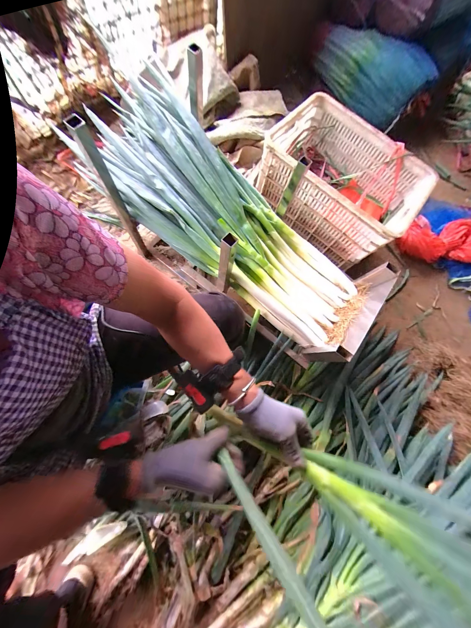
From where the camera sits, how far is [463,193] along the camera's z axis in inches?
42.97

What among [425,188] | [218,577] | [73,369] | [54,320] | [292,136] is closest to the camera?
[54,320]

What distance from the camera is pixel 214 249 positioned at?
54.3 cm

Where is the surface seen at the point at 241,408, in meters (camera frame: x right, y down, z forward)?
(0.009, 0.139, 0.316)

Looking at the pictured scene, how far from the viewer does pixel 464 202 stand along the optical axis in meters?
1.10

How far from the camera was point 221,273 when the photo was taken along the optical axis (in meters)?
0.85

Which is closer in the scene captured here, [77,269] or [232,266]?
[77,269]

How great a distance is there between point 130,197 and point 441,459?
1.08 meters

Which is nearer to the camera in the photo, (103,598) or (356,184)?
(103,598)

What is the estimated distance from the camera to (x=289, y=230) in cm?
62.8

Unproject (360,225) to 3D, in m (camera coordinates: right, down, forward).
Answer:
(0.387, -0.274, 0.664)

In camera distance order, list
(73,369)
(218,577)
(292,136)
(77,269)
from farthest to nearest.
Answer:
(292,136) > (218,577) > (73,369) > (77,269)

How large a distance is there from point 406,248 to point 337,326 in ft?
2.05

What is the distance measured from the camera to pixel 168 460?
298 mm

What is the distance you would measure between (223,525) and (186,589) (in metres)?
0.15

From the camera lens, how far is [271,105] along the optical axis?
886mm

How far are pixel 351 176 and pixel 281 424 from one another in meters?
0.94

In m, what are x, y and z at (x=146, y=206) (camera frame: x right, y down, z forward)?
(-0.225, -0.273, 0.540)

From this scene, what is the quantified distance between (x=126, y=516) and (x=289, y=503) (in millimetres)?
455

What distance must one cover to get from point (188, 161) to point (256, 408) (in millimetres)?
588

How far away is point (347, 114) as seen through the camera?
69.5 centimetres

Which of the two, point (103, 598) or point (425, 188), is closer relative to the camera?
point (103, 598)

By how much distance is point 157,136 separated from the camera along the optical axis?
1.857 feet
